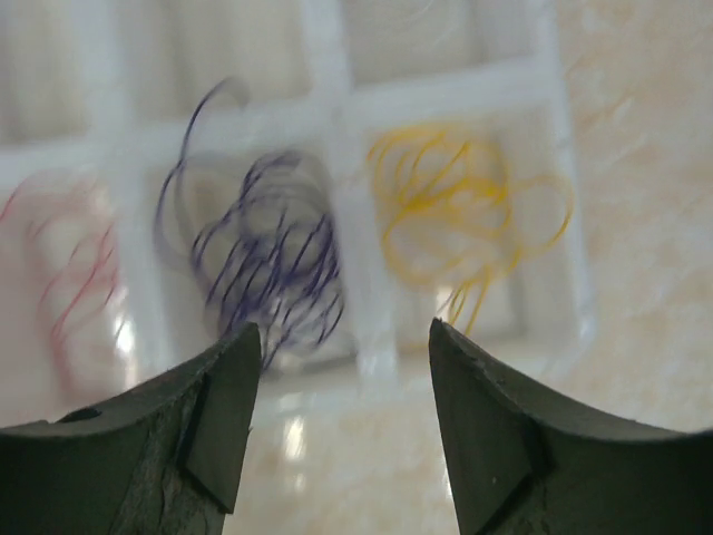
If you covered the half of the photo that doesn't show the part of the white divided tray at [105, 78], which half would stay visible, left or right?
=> left
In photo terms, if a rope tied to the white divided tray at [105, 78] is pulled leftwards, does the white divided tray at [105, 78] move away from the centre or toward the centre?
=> away from the centre
